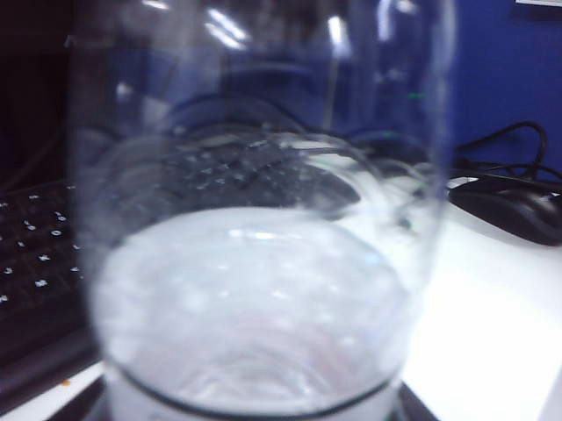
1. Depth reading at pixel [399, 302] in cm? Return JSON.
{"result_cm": 26.6}
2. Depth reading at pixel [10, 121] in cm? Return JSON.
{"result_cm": 28.4}
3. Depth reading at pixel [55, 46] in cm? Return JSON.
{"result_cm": 24.3}
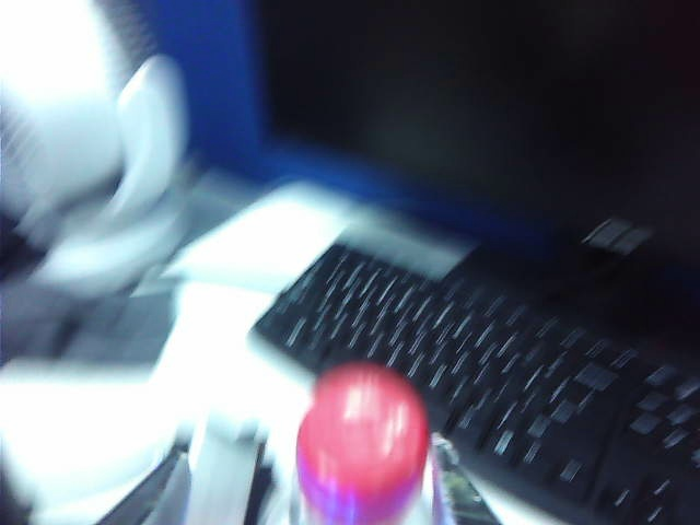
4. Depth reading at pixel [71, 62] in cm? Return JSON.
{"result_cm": 45.0}
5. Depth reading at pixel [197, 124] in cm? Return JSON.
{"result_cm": 68.3}
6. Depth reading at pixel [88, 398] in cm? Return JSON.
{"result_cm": 40.0}
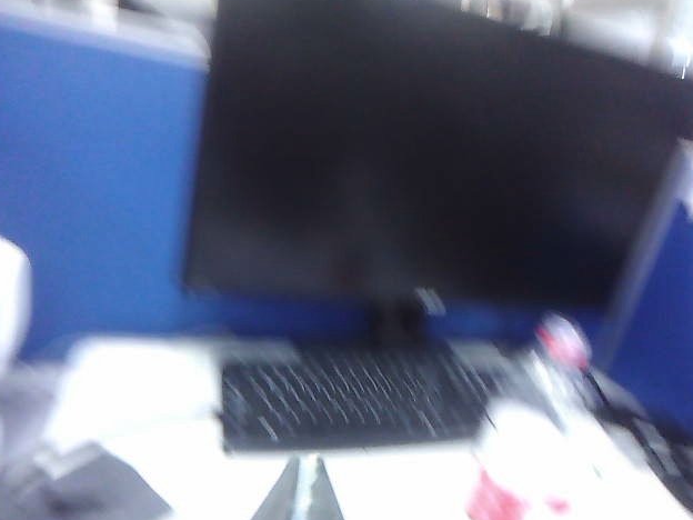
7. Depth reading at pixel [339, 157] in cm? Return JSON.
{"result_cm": 51.8}
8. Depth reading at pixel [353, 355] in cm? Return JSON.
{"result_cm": 65.3}
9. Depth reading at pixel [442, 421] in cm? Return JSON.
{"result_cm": 58.2}
